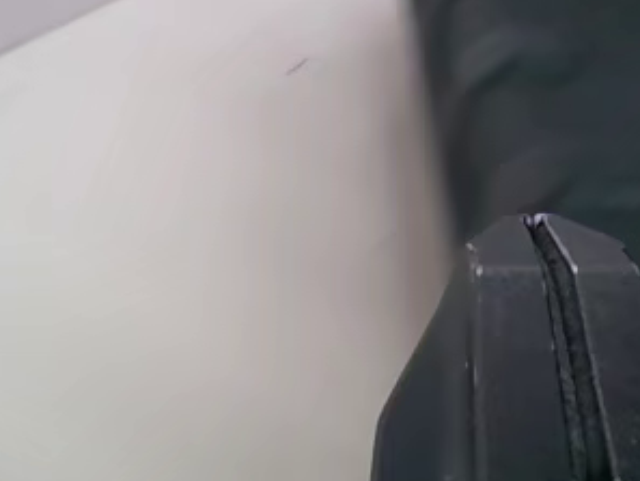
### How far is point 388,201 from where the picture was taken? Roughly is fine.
The depth of point 388,201 is 23cm.

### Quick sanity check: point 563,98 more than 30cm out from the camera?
no

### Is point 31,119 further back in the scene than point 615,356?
yes

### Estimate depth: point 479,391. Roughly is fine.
From the viewpoint of this photo, point 479,391 is 6cm away.

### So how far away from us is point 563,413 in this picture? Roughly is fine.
The depth of point 563,413 is 6cm.

